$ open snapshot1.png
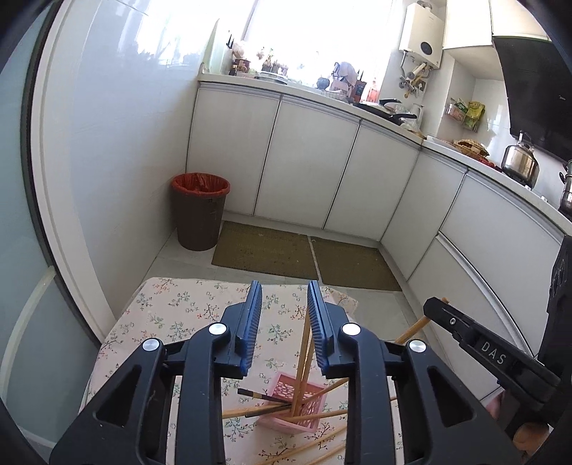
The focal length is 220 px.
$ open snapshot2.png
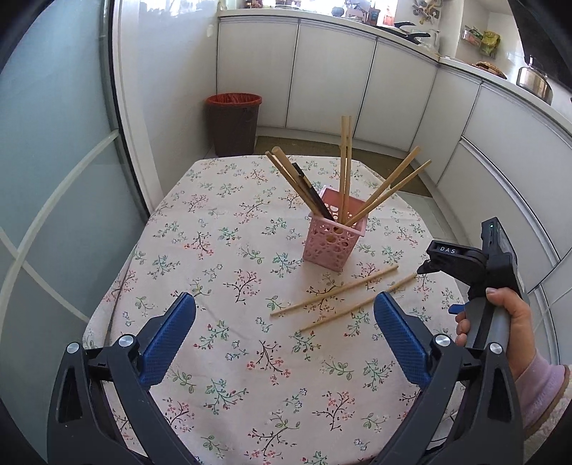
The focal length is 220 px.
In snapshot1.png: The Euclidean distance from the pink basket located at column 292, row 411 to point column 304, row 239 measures 1075 millimetres.
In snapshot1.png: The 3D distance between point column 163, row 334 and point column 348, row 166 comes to 1060 millimetres.
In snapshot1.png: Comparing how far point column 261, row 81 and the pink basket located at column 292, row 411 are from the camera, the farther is point column 261, row 81.
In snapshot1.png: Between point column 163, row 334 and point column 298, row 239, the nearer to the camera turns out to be point column 163, row 334.
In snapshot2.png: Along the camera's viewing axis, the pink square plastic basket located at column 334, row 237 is 300 millimetres out.
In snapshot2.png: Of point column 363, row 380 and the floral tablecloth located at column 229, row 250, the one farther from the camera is the floral tablecloth located at column 229, row 250.
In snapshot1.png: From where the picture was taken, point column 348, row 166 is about 1067 millimetres away.
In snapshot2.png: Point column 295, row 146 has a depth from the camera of 1179 millimetres.
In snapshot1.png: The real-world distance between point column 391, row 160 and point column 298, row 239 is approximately 692 millimetres.
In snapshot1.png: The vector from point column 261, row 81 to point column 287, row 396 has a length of 1073 millimetres.
